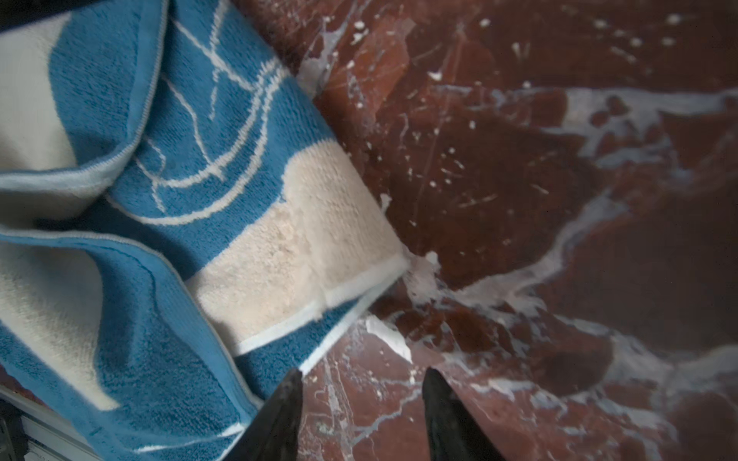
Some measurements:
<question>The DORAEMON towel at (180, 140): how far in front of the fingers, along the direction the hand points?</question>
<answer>0.066 m.</answer>
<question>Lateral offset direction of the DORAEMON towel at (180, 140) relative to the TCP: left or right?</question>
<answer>Left.</answer>
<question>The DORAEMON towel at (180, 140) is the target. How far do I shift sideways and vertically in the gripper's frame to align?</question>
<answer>Left 0.083 m and up 0.069 m.</answer>
